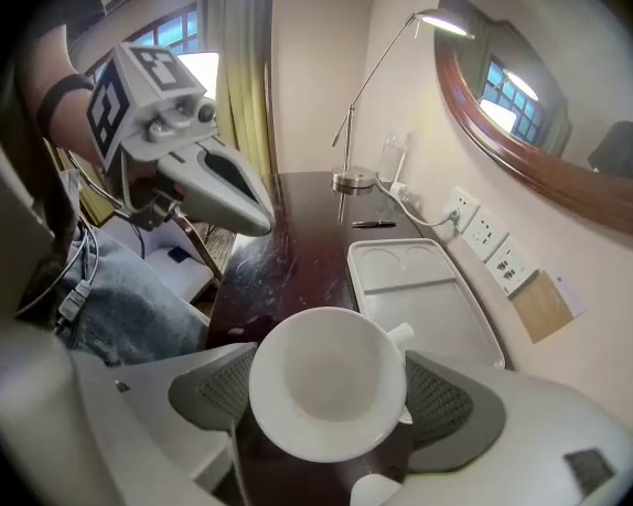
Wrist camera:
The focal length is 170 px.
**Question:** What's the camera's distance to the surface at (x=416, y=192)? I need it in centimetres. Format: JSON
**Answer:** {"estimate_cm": 51.5}

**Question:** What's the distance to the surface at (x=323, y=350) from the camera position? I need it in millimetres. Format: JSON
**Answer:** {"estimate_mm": 101}

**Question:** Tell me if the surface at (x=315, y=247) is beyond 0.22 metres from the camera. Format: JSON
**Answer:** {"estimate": true}

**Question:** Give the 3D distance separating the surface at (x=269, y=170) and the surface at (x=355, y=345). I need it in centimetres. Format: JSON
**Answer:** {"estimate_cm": 138.4}

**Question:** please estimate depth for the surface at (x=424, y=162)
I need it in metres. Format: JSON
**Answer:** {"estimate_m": 0.453}

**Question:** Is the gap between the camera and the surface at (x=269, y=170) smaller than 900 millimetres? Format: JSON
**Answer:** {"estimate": false}

